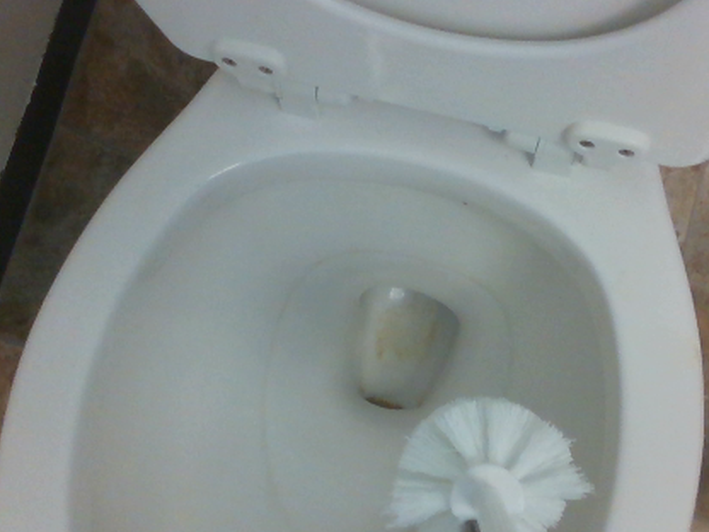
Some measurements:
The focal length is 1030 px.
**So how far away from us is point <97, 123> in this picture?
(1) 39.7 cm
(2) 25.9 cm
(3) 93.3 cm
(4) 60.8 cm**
3

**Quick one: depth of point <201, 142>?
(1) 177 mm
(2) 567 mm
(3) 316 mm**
2

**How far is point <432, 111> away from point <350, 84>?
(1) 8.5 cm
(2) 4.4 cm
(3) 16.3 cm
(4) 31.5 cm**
2

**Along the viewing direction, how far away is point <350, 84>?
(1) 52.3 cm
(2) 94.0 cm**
1

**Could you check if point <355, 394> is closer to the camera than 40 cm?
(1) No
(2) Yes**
1

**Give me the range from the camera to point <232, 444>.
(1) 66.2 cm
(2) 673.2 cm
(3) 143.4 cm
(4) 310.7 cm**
1

